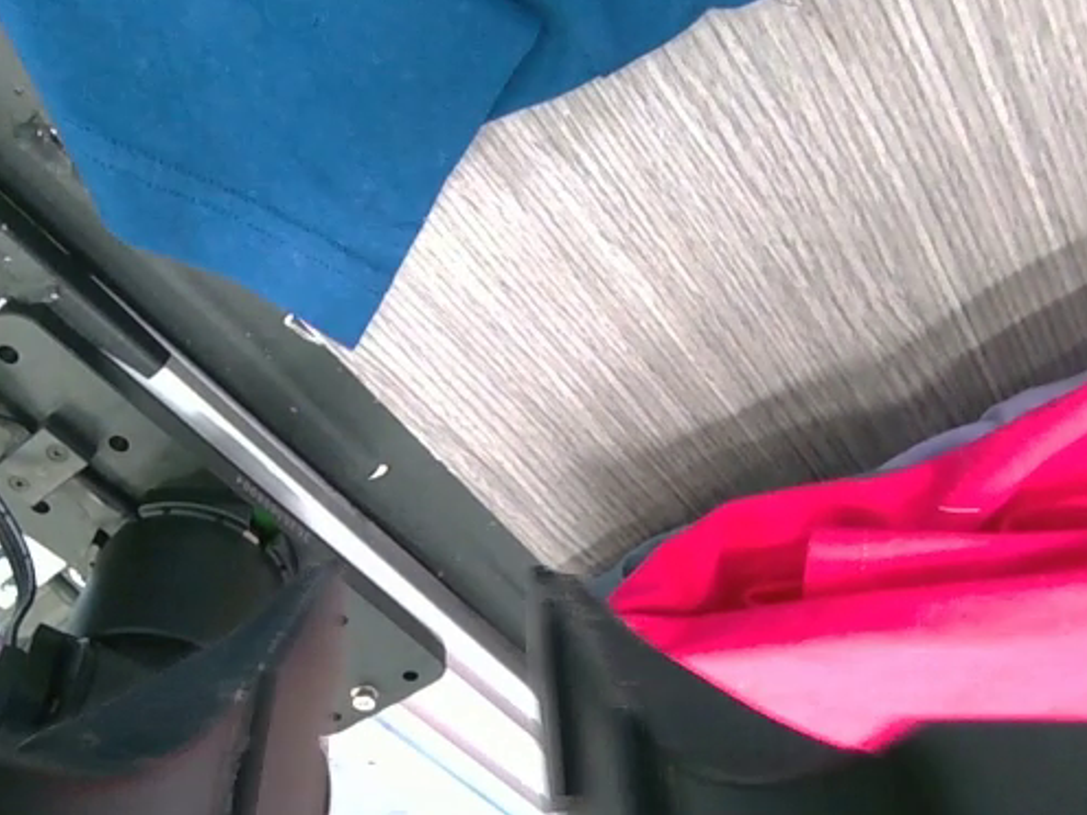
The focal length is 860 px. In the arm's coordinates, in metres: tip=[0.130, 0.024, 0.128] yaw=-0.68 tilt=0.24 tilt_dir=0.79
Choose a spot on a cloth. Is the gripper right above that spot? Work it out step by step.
Cloth: pixel (268, 115)
Going straight down, the gripper lands at: (436, 291)
Gap right in the image ≈ -0.042 m
Gap up in the image ≈ 0.049 m
Image right, in the arm's axes = (cos(yaw), sin(yaw)) = (cos(-0.68), sin(-0.68)) = (0.778, -0.629)
Image up, in the arm's axes = (-sin(yaw), cos(yaw)) = (0.629, 0.778)
Move = gap right * image right + gap up * image up = -0.042 * (0.778, -0.629) + 0.049 * (0.629, 0.778) = (-0.002, 0.065) m
Goal = tip + move = (0.130, 0.024) + (-0.002, 0.065) = (0.128, 0.089) m
Length of the move = sqrt((-0.002)^2 + 0.065^2) = 0.065 m
Lined up (within 0.02 m)? 0.065 >= 0.02, so no
